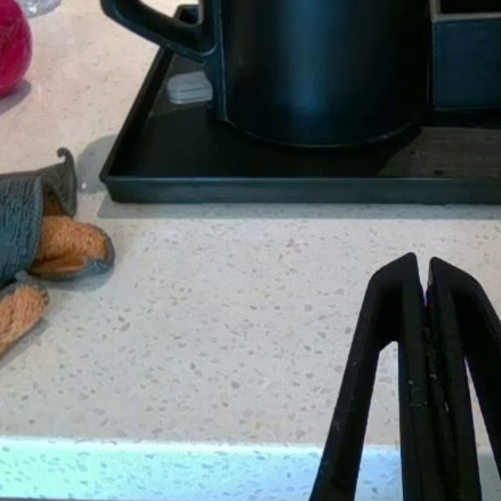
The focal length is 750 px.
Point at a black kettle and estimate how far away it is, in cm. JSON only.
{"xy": [309, 34], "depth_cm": 39.7}
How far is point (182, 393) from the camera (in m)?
0.313
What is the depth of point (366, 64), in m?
0.414
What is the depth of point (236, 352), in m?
0.331
